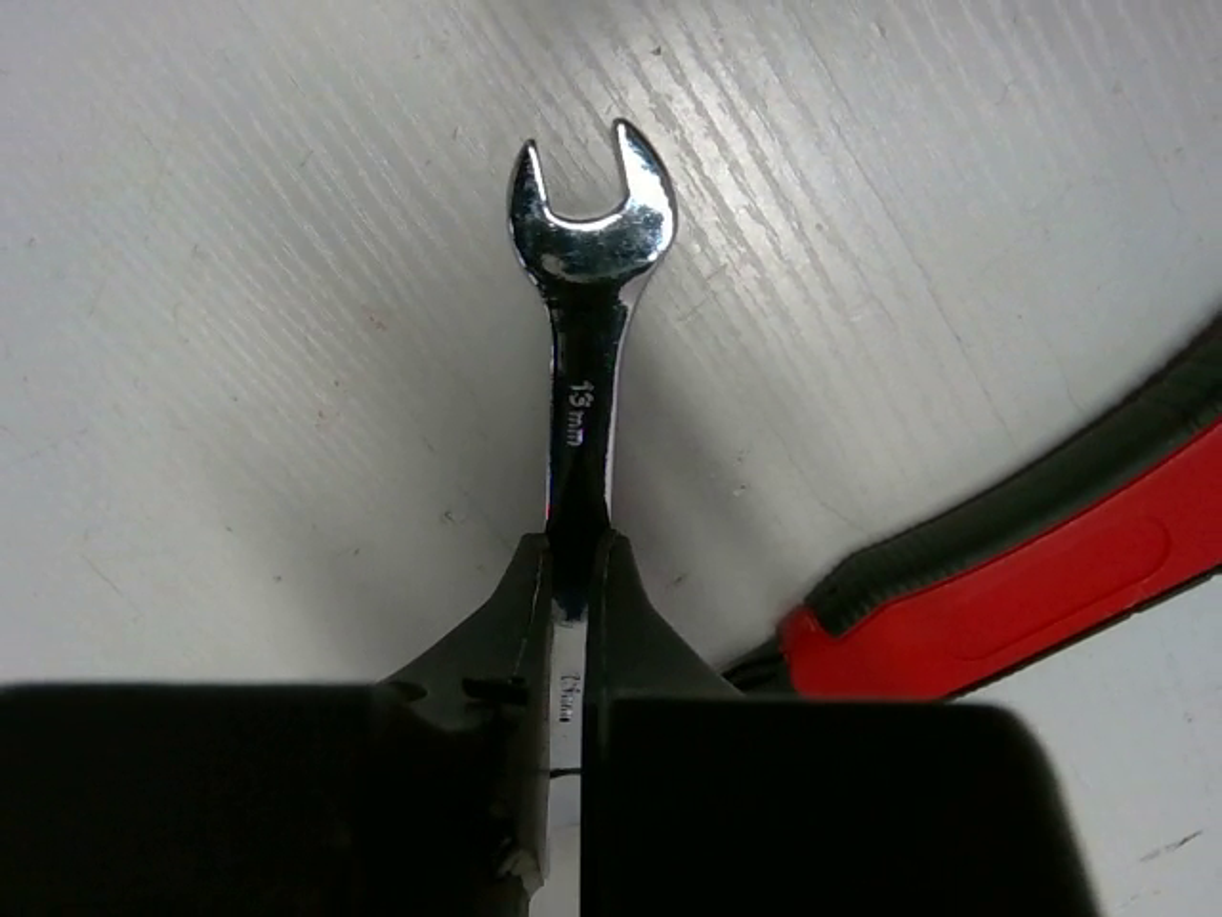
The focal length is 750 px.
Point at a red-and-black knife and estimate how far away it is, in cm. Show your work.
Position in the image: (1104, 526)
Opposite edges: (975, 498), (1068, 640)
Size in pixels = sqrt((1068 - 975)**2 + (640 - 498)**2) = 170 px
True size ~ 3.1 cm
Depth = focal length * true size / size in pixels = 750 * 3.1 / 170 = 13.7 cm
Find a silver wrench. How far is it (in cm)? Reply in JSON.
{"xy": [592, 268], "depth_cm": 13.2}
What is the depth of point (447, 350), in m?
0.14
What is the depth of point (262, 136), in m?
0.13
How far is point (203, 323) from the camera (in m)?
0.14
